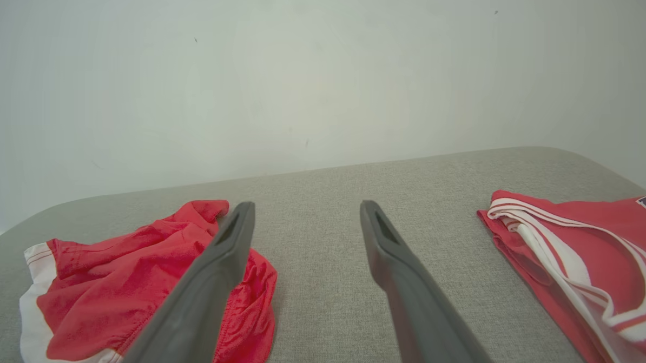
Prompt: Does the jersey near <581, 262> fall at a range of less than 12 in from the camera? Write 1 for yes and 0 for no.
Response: 1

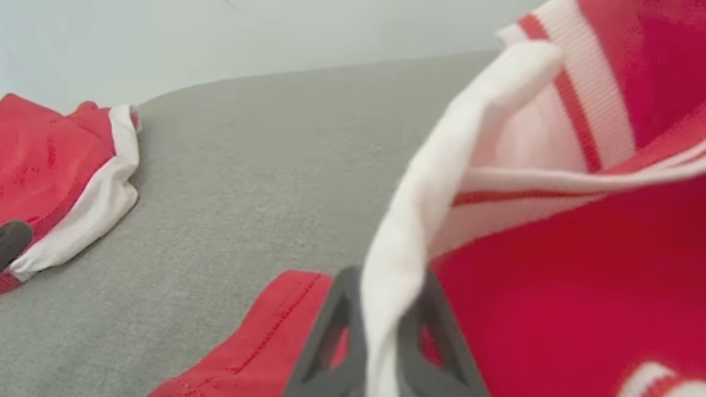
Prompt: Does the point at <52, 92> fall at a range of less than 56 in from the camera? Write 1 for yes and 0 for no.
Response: 1

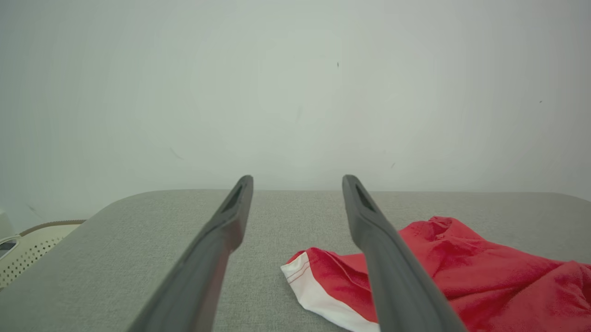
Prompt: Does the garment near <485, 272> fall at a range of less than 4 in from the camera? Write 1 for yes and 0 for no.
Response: 0

